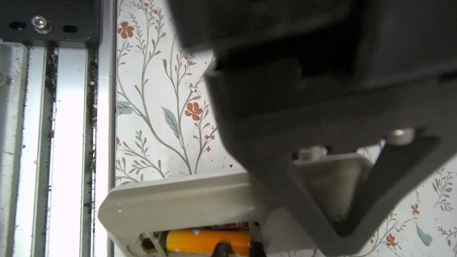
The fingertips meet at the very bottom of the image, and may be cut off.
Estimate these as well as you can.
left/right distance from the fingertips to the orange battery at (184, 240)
Left: 2.5 cm.
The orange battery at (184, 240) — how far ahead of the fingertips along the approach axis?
About 0.6 cm.
